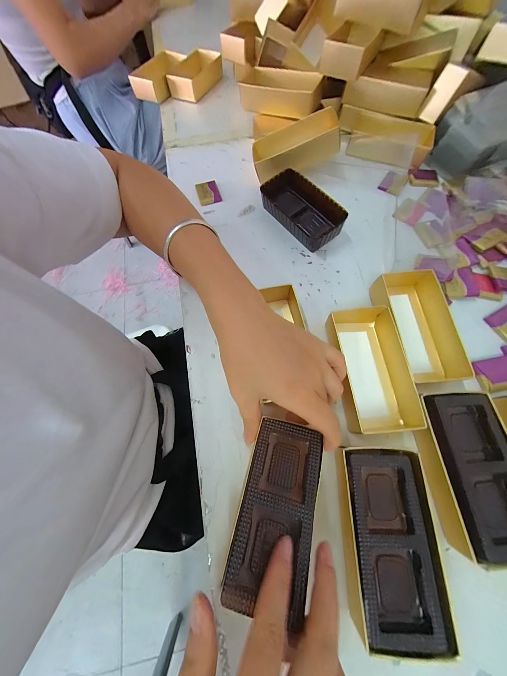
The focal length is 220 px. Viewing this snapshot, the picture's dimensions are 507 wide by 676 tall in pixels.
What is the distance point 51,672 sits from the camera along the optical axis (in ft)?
2.147

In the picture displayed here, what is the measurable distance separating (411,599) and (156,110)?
109.5 centimetres

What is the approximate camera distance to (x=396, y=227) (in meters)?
0.304

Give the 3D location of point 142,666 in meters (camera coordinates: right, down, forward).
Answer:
(-0.325, 0.956, 0.649)

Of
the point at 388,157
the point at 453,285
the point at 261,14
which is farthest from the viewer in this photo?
the point at 261,14

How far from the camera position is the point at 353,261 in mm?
285

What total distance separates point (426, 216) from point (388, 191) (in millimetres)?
67

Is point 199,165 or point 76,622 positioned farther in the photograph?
point 76,622

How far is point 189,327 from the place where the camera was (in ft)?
0.844

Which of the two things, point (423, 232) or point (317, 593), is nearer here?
point (317, 593)

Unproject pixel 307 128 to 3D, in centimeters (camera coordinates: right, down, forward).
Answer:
(8.1, -31.4, 33.4)

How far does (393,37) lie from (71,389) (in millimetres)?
608

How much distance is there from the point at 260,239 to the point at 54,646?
1282mm

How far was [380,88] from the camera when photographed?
0.323 meters

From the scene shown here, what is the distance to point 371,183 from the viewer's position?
33.2cm

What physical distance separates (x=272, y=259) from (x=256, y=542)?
278mm

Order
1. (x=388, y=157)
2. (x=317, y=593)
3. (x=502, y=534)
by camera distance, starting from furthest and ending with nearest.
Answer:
(x=388, y=157), (x=502, y=534), (x=317, y=593)

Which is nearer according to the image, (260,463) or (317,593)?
(317,593)

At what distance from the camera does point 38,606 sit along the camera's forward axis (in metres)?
0.145

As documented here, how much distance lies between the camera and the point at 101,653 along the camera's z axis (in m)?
0.671

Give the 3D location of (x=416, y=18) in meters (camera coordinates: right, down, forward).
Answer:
(0.212, -0.416, 0.290)

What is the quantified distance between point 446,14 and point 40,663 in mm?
1724

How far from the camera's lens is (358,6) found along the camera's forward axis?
0.349 meters
